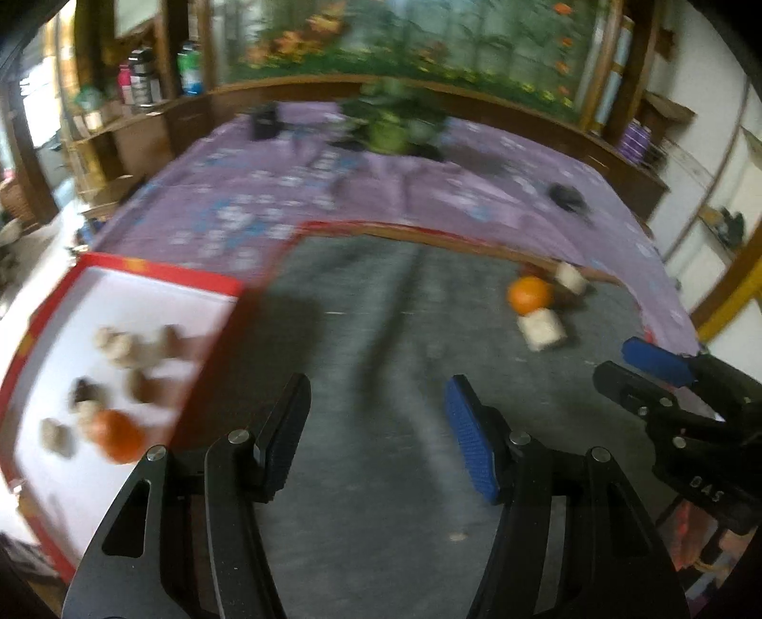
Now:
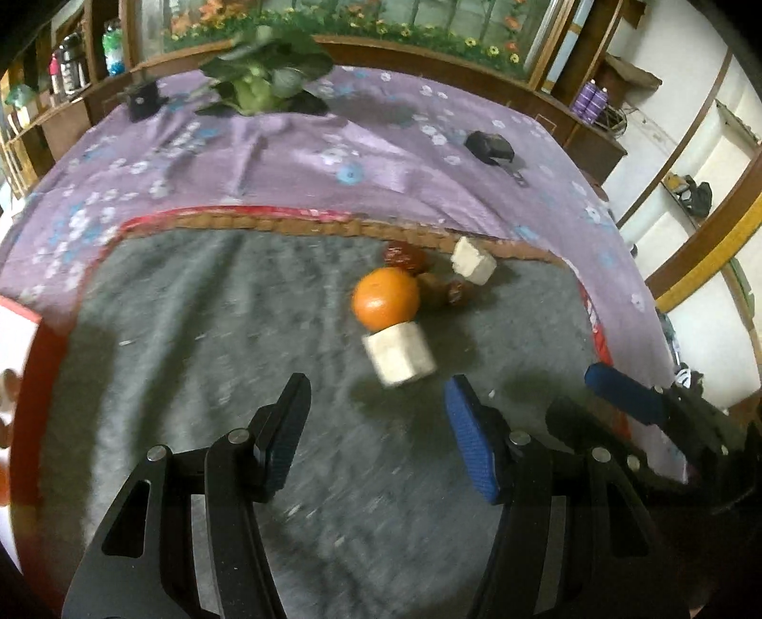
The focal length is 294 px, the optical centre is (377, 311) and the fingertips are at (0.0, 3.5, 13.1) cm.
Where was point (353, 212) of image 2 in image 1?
[497, 242]
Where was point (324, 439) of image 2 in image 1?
[500, 381]
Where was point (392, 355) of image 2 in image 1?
[541, 328]
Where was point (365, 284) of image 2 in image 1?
[516, 286]
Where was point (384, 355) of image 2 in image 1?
[534, 329]
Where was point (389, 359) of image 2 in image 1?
[538, 331]
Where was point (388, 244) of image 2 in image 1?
[520, 264]
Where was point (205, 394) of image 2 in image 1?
[420, 351]
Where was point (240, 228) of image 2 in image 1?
[420, 242]
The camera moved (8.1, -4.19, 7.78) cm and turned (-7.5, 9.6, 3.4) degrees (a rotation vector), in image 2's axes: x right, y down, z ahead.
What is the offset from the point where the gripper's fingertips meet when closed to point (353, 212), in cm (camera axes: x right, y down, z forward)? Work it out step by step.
Same point in image 1: (497, 242)
Lens distortion: too large to triangulate
Estimated depth ~ 19.6 cm
Right of the camera ~ -1.7 cm
Down from the camera ~ -6.9 cm
Offset = (right, down, depth) - fingertips = (-1.7, -6.9, 19.6) - (0.0, 3.5, 13.1) = (-1.7, -10.4, 6.5) cm
Between the fingers? no
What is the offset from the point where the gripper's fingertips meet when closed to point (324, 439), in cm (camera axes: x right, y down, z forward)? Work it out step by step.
Same point in image 1: (500, 381)
Lens distortion: too large to triangulate
Estimated depth ~ 12.9 cm
Right of the camera ~ -2.5 cm
Down from the camera ~ 6.1 cm
Offset = (right, down, depth) - fingertips = (-2.5, 6.1, 12.9) - (0.0, 3.5, 13.1) = (-2.5, 2.6, -0.2) cm
Between the fingers? no
